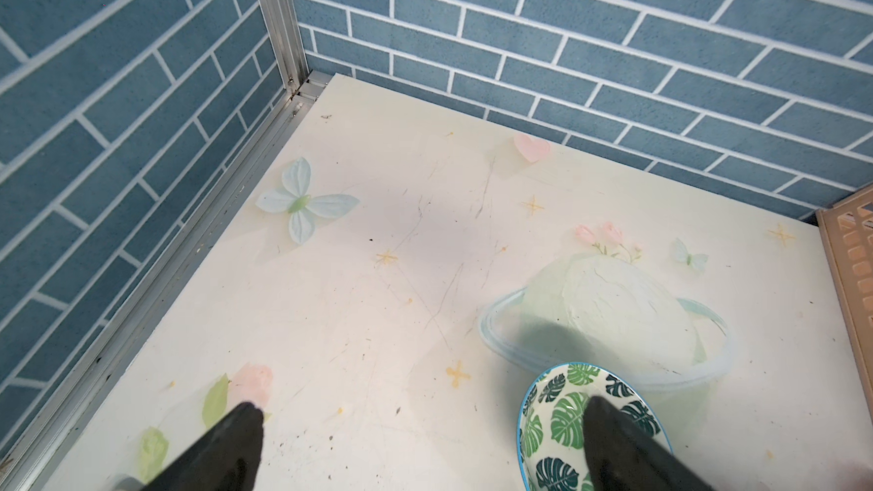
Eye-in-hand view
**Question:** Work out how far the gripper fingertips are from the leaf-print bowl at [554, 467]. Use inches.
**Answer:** 10

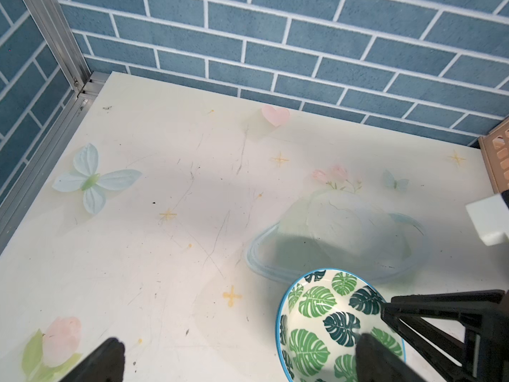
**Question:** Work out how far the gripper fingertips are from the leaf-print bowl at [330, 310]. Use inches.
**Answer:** 8

